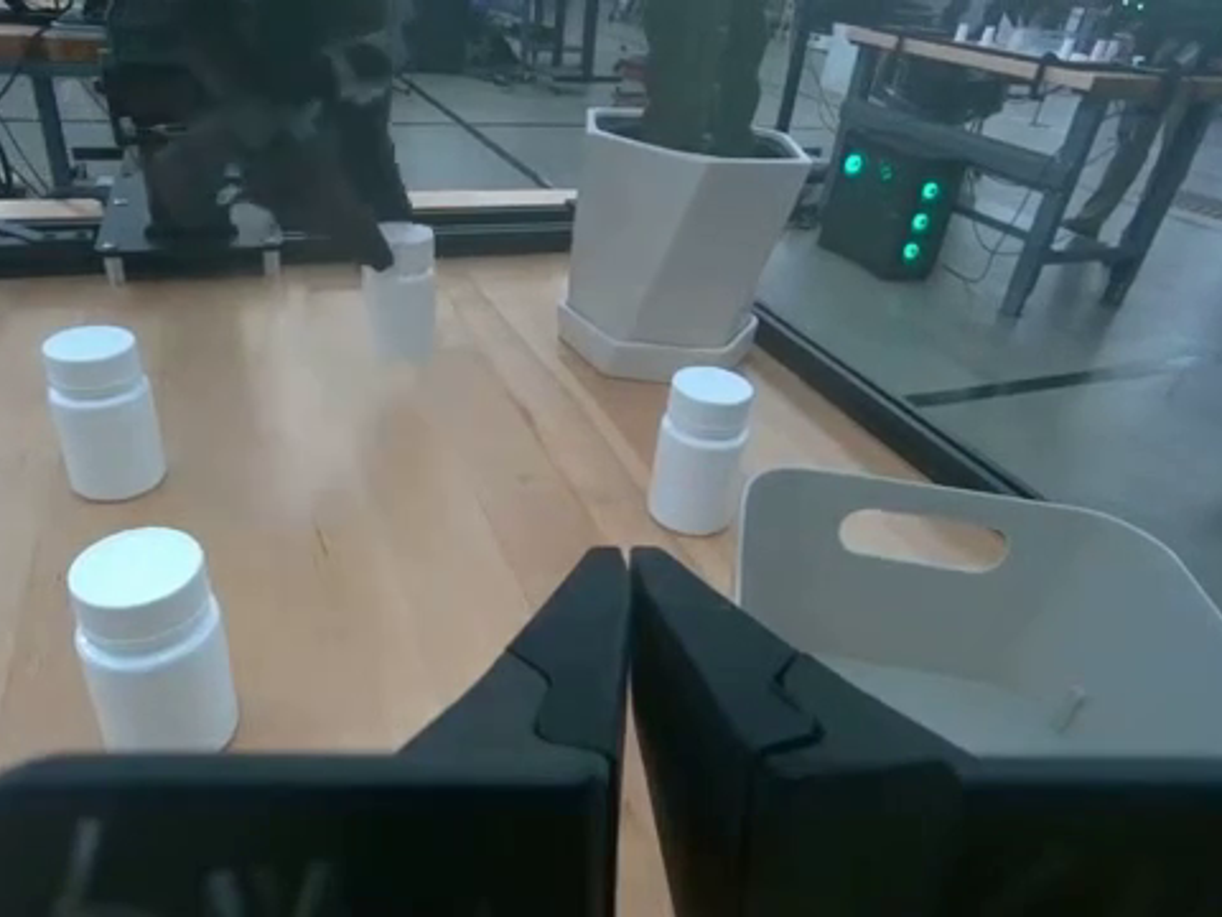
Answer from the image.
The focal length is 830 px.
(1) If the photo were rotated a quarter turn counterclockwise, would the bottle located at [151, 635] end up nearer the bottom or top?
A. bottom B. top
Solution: A
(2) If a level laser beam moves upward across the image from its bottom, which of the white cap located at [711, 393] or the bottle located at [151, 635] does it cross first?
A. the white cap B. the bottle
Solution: B
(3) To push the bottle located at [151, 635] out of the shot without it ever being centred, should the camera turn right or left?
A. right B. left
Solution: A
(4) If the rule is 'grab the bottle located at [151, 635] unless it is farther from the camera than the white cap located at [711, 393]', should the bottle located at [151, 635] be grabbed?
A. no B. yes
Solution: B
